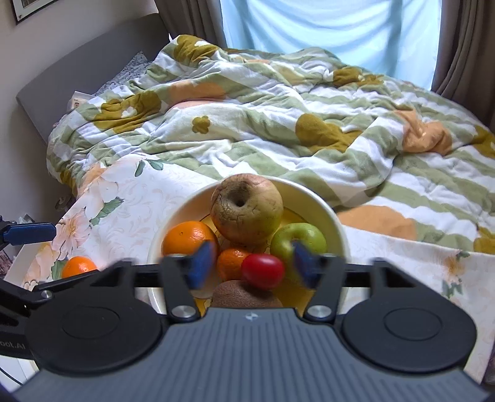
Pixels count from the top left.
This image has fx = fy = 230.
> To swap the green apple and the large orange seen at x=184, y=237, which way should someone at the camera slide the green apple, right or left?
left
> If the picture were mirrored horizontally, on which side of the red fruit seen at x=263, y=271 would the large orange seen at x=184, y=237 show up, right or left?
right
